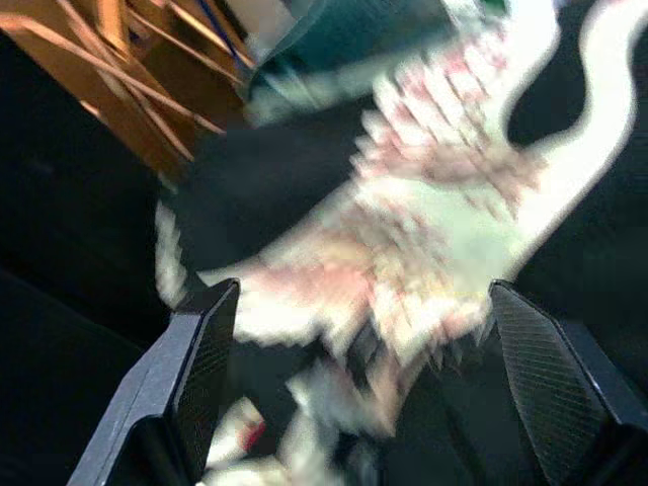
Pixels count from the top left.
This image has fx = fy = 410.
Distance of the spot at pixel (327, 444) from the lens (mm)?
140
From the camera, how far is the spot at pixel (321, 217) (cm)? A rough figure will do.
16
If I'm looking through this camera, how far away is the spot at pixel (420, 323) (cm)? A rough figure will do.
13
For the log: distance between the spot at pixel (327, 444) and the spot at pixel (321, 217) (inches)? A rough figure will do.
3
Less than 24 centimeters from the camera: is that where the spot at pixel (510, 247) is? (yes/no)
Yes
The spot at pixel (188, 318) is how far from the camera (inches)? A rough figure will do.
3
